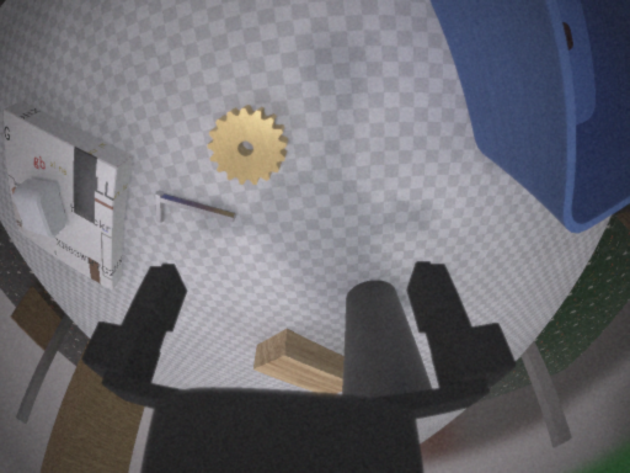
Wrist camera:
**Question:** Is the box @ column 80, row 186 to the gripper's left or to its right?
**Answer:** left

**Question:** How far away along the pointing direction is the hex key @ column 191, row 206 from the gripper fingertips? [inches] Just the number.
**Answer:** 2.7

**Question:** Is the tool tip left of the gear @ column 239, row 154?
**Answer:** No

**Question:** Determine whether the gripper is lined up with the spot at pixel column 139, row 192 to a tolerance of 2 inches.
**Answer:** No

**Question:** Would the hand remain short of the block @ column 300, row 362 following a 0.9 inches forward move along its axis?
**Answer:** Yes

